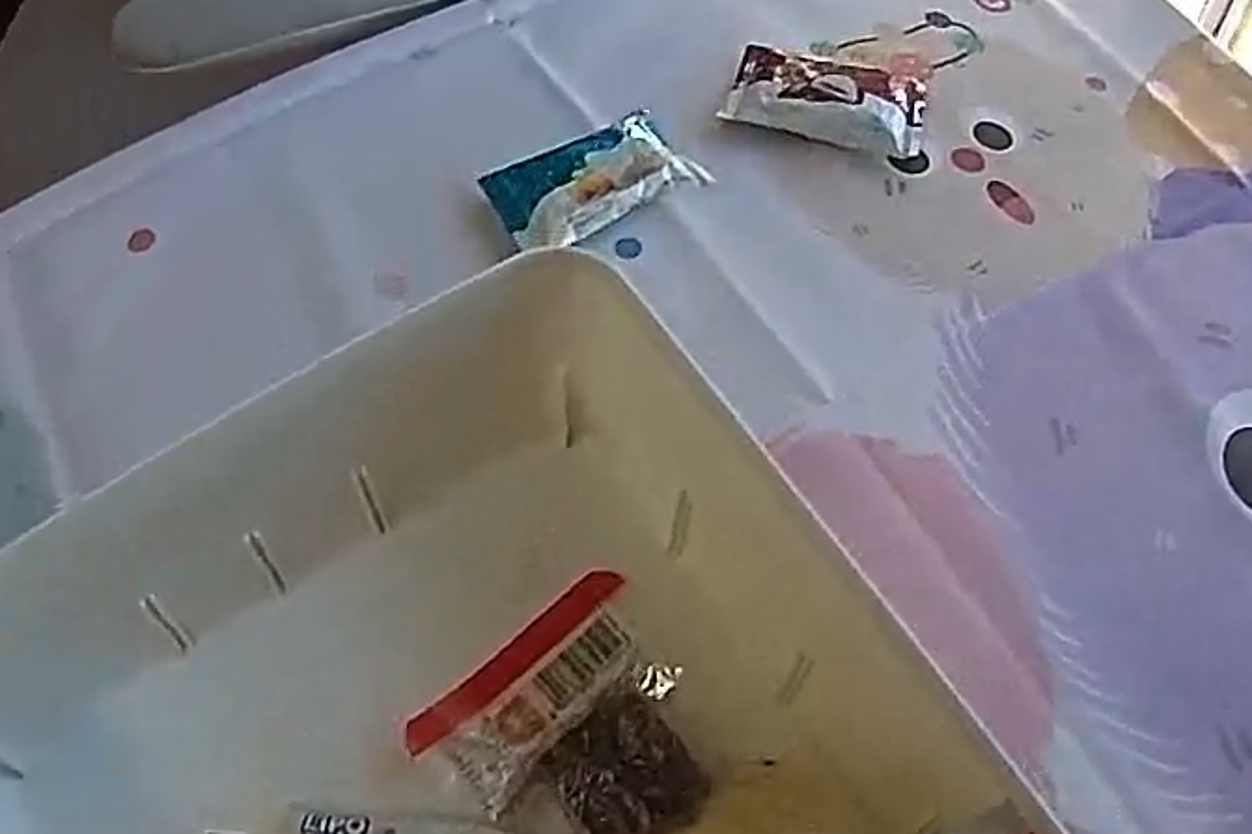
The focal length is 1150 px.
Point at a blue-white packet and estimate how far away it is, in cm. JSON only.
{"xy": [594, 181], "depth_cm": 41.2}
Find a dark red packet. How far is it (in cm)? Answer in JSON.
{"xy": [831, 97], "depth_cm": 44.2}
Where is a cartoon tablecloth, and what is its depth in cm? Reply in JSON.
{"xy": [1238, 704], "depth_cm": 35.5}
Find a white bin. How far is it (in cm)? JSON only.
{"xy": [379, 424], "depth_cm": 32.7}
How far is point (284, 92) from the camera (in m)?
0.46
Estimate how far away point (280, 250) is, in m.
0.42
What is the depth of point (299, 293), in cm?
41.1
